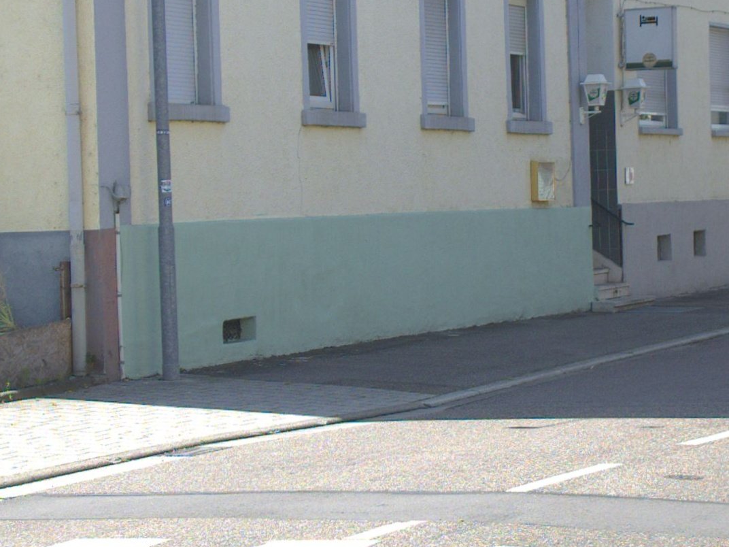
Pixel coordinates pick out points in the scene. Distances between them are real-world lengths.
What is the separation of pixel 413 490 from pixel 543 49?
51.1 feet

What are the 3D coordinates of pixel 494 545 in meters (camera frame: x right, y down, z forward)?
(0.55, 1.15, 9.92)

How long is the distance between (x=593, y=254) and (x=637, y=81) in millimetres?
2852

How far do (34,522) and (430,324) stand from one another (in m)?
12.5

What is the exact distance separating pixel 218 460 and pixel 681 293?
1738 centimetres

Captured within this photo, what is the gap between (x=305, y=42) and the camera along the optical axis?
21.5m

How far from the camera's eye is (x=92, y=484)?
13.2m

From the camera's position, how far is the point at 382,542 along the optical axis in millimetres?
10076

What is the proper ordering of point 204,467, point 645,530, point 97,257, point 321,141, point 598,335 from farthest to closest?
point 598,335 → point 321,141 → point 97,257 → point 204,467 → point 645,530

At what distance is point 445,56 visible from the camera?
24.4m

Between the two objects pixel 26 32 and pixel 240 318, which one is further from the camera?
pixel 240 318

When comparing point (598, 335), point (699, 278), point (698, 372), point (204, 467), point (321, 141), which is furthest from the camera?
point (699, 278)

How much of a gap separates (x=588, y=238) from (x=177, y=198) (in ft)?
30.8

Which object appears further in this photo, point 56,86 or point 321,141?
point 321,141

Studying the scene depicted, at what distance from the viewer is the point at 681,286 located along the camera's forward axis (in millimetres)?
30793

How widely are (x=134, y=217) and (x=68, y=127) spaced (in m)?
0.90

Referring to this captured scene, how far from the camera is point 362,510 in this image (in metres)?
11.3

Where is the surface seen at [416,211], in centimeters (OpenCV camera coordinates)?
(53, -62, 2356)

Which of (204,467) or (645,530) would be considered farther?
(204,467)

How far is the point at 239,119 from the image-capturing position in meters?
20.2

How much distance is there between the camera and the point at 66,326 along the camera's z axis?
60.0ft

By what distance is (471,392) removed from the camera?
1825 cm

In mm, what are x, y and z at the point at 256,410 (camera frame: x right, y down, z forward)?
(-780, 989, 16887)
